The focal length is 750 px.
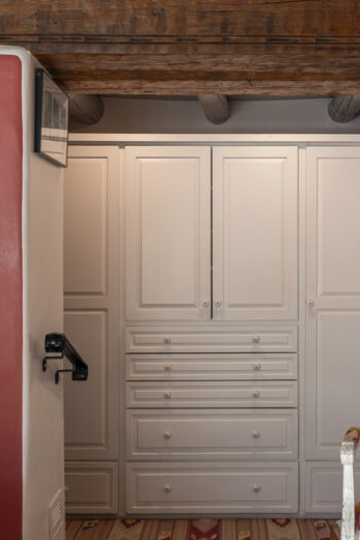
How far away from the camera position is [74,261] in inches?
164

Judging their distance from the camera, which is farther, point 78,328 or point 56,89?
point 78,328

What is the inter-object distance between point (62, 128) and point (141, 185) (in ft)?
3.28

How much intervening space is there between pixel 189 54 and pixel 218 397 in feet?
6.57

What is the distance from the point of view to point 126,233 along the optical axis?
13.6ft

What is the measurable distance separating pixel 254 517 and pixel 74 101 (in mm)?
2457

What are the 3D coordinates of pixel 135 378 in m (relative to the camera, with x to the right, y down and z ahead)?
(-0.24, 0.60, 4.14)

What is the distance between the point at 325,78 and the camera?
10.4ft

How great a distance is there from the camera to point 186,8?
2729 millimetres

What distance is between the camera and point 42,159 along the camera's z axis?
9.83 feet

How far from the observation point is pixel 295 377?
4081 mm

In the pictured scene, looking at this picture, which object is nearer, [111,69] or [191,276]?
[111,69]

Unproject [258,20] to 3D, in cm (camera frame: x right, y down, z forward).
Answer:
(29, -90, 271)

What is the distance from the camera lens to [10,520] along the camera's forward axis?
279 centimetres

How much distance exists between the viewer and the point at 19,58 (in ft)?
9.19

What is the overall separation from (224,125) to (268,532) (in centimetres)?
242

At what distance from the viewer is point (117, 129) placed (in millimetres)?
4662

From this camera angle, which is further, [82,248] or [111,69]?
[82,248]

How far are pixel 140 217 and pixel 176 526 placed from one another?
66.2 inches

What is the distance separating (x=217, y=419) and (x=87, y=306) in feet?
3.11

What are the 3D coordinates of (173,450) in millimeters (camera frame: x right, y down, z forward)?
(-33, 995, 4097)
